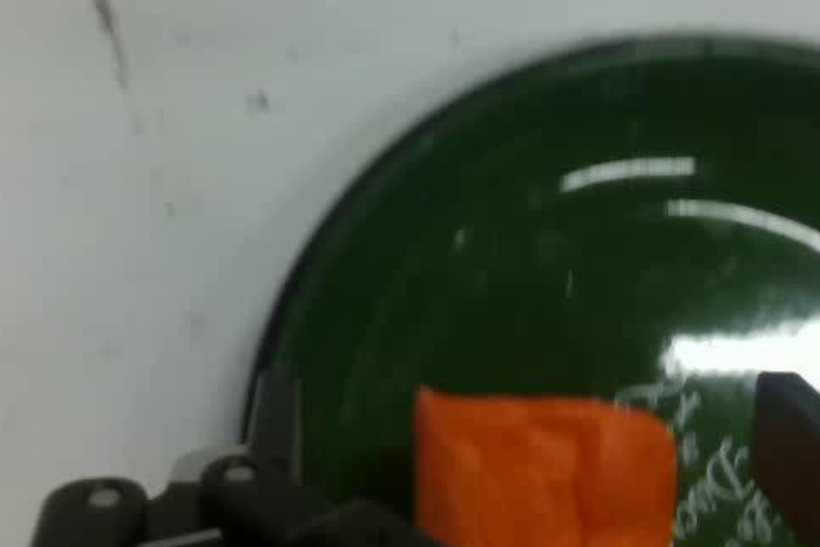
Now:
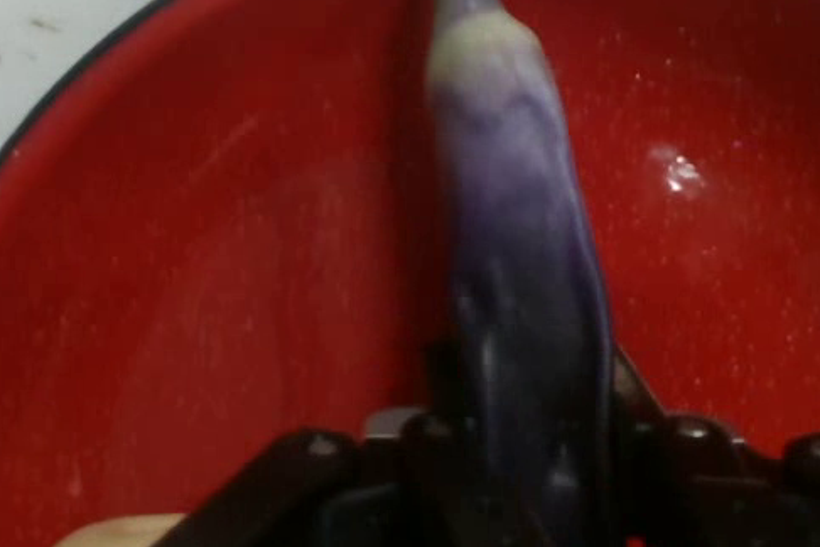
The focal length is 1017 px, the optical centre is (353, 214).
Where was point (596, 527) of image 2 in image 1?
out of view
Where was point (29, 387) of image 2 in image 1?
out of view
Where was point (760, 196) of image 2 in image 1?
out of view
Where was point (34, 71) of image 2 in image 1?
out of view
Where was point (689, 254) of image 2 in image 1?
out of view
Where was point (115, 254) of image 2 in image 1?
out of view
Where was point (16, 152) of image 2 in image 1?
out of view
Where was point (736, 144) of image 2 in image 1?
out of view
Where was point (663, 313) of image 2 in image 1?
out of view
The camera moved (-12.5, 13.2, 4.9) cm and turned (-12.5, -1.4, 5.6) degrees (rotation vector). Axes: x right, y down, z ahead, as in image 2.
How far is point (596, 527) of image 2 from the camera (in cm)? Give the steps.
Same point in image 1: out of view, so can't triangulate
Depth ≈ 15.3 cm
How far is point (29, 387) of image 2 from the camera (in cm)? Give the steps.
Same point in image 1: out of view, so can't triangulate
Depth ≈ 21.5 cm
